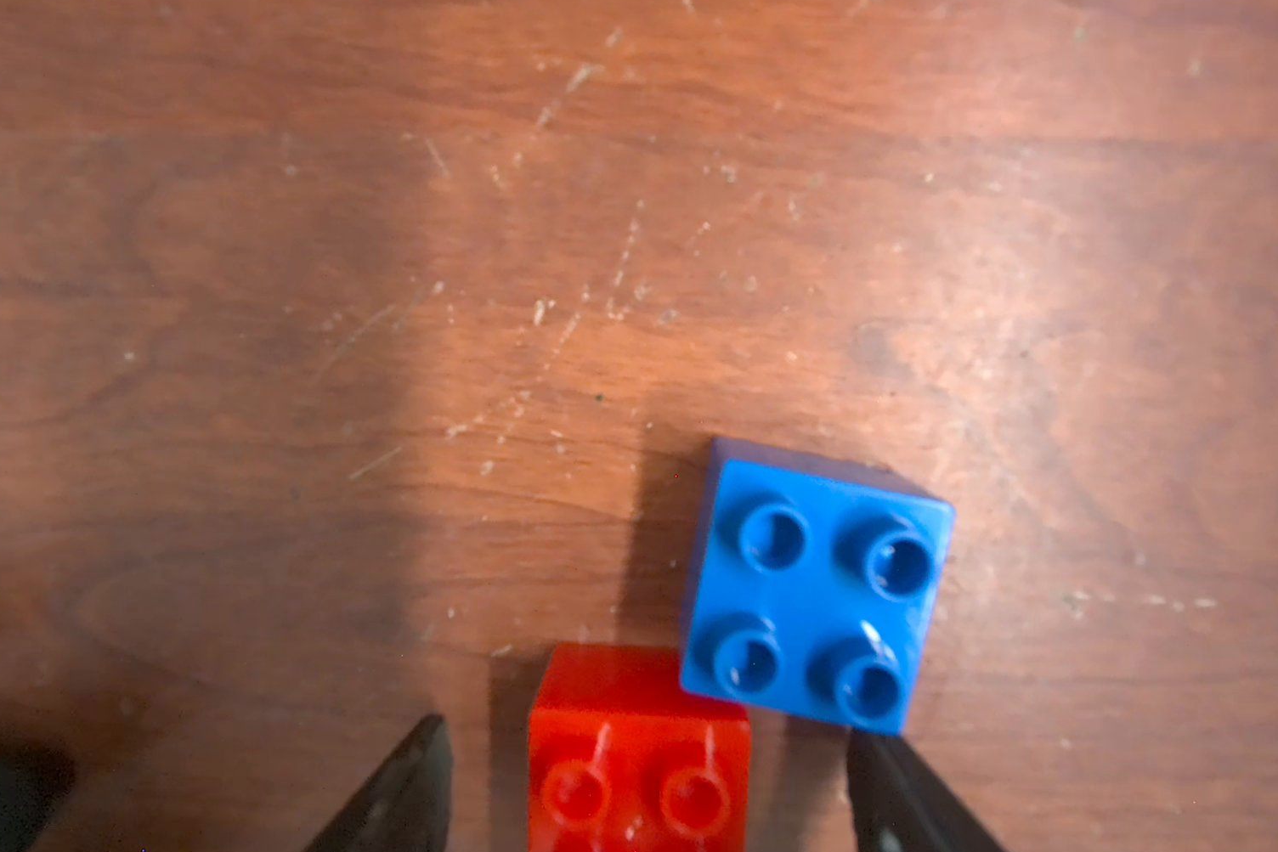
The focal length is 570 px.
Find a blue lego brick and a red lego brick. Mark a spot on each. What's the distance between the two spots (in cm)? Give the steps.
Blue lego brick: pixel (823, 539), depth ≈ 7.8 cm
Red lego brick: pixel (642, 752), depth ≈ 8.3 cm
Gap across the image ≈ 3.9 cm
Depth gap = 8.3 - 7.8 = 0.5 cm
Total distance = √(gap across the image² + depth gap²) = √(3.9² + 0.5²) = 3.9 cm
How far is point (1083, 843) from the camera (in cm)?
10.3
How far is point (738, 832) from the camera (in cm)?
8.4
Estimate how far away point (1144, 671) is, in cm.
9.8
